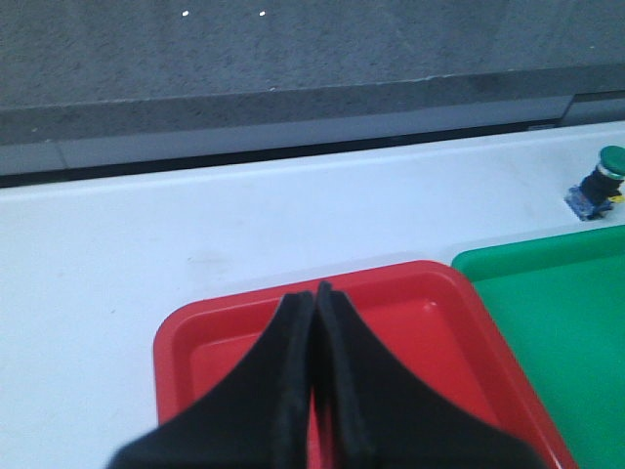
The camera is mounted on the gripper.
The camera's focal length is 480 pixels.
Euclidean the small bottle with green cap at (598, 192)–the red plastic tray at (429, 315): 22.9 cm.
